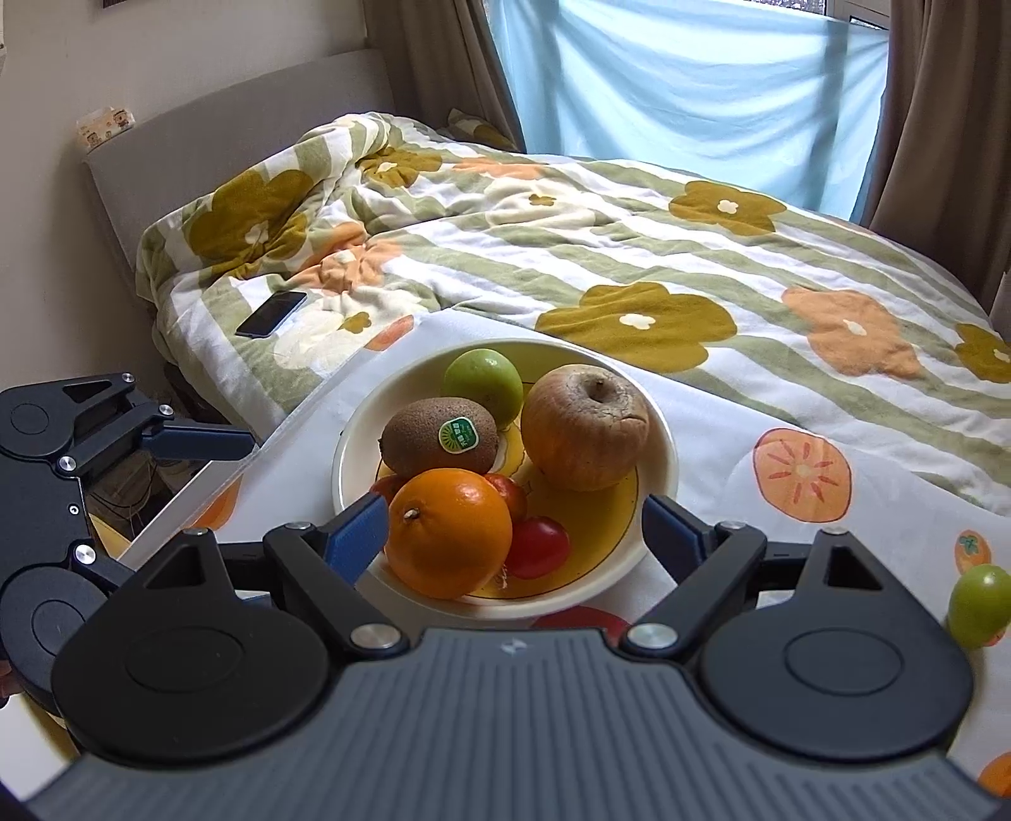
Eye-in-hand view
the brown fruit seen at x=584, y=423 ↔ the orange seen at x=450, y=525 distance - 8.5 centimetres
less depth (the orange seen at x=450, y=525 vs the brown fruit seen at x=584, y=423) - the orange
depth to the green apple seen at x=479, y=374 - 28.7 centimetres
